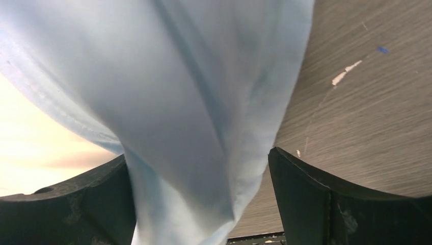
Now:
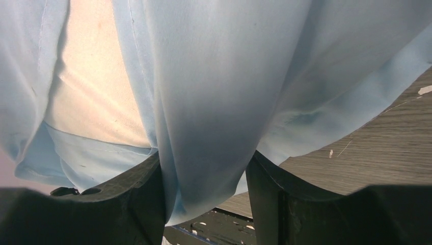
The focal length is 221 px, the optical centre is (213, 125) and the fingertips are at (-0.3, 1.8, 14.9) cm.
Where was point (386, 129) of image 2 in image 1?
[327, 118]
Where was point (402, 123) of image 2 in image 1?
[335, 110]
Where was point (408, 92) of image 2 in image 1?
[326, 86]
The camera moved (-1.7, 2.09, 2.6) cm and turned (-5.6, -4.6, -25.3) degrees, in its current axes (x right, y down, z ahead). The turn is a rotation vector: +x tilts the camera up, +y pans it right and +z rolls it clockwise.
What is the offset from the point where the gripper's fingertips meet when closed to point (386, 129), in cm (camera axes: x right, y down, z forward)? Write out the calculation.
Match in image 1: (327, 118)
Lens distortion: small
With the camera's turn undone = (327, 118) rotated by (5.6, 4.6, 25.3) degrees = (346, 152)
Shift in x = 346 − 386 = -40 px
Pixels from centre = 346 − 213 = 133 px
Depth = (focal length × move right − pixels from centre × move ahead) ÷ shift = (221 × (-1.7) − 133 × 2.6) ÷ (-40) = (-375.7 − 345.8) ÷ (-40) = -721.5 ÷ (-40) = 18.0 cm
Right of the camera ≈ 14.3 cm
Down from the camera ≈ 0.4 cm
From the fingertips = (right, down, depth) − fingertips = (14.3, 0.4, 18.0) − (-0.3, 1.8, 14.9) = (14.6, -1.4, 3.1) cm
Would the fingertips close on that exact spot? no
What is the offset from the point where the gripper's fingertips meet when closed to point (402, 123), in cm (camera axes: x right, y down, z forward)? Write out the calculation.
Match in image 1: (335, 110)
Lens distortion: small
With the camera's turn undone = (335, 110) rotated by (5.6, 4.6, 25.3) degrees = (358, 148)
Shift in x = 358 − 402 = -44 px
Pixels from centre = 358 − 213 = 145 px
Depth = (focal length × move right − pixels from centre × move ahead) ÷ shift = (221 × (-1.7) − 145 × 2.6) ÷ (-44) = (-375.7 − 377) ÷ (-44) = -752.7 ÷ (-44) = 17.1 cm
Right of the camera ≈ 14.8 cm
Down from the camera ≈ -0.1 cm
From the fingertips = (right, down, depth) − fingertips = (14.8, -0.1, 17.1) − (-0.3, 1.8, 14.9) = (15.1, -1.9, 2.2) cm
Would the fingertips close on that exact spot? no
